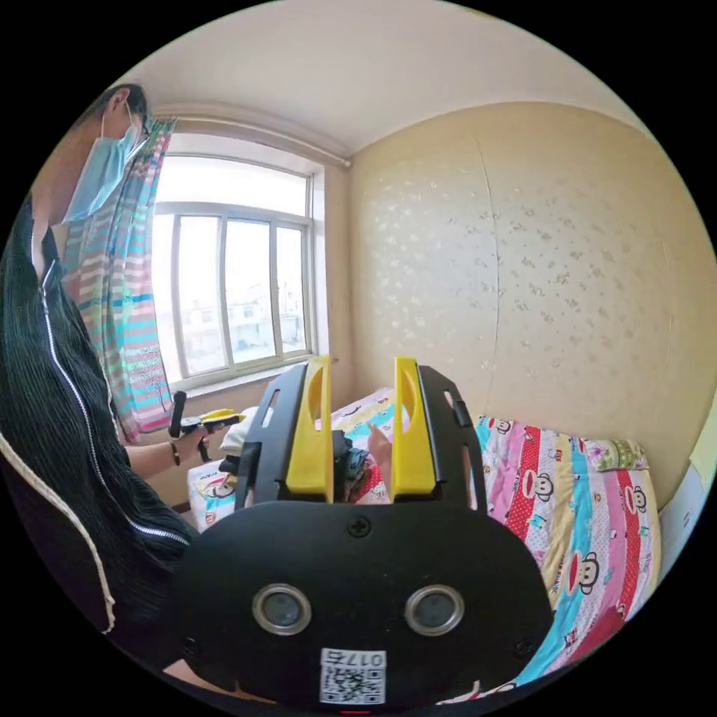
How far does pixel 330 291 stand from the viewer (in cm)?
165.4

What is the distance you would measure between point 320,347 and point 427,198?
4.827ft

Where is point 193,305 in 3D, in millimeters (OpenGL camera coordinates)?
(-1080, 389, -1082)

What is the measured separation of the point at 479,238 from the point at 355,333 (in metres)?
1.25

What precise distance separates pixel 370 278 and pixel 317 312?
53.7 centimetres

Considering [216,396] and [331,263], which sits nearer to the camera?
[216,396]

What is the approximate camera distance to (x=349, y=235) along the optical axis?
1662mm

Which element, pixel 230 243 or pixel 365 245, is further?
pixel 365 245

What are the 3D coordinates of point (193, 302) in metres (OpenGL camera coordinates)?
(-1.084, 0.408, -1.075)

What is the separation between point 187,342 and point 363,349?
1.38m

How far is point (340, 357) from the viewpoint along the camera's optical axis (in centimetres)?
182.7

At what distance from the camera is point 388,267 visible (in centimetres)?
148.1

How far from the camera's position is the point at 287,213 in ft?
4.59

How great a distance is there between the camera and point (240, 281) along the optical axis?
50.90 inches

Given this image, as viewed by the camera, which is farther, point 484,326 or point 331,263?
point 331,263

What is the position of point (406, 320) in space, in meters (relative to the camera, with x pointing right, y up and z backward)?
(0.353, 0.321, -1.483)

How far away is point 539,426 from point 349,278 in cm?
182.6

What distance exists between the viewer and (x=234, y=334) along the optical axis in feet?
4.38

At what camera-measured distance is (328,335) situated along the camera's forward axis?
1718 millimetres

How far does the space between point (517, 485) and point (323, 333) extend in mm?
1672

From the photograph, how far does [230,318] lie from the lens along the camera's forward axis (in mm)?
1294
